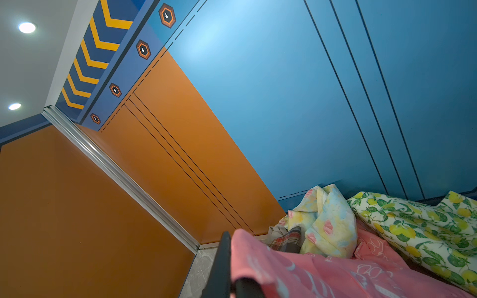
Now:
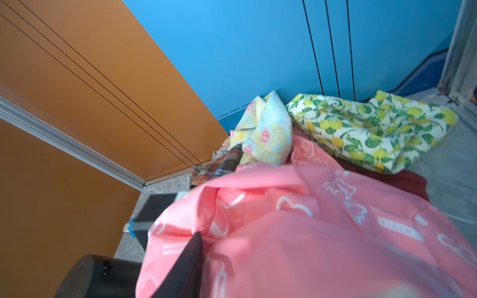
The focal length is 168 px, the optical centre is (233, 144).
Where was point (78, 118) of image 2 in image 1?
[164, 186]
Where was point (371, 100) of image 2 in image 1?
[444, 201]
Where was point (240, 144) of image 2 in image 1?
[299, 227]
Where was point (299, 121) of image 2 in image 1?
[365, 219]
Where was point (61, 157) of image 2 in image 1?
[144, 216]
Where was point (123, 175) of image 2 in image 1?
[183, 236]
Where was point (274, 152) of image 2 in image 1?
[339, 247]
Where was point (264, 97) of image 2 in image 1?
[323, 188]
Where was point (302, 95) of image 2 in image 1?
[364, 193]
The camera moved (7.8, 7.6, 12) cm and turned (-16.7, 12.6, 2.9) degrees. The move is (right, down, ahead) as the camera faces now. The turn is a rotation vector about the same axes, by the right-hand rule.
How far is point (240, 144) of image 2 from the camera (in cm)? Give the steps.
In image 1: (299, 227)
Lens distortion: small, but non-square pixels can throw off triangulation
Depth ≈ 54.9 cm
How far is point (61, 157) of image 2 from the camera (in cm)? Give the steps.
In image 1: (144, 216)
Lens distortion: small, but non-square pixels can throw off triangulation
Depth ≈ 69.1 cm
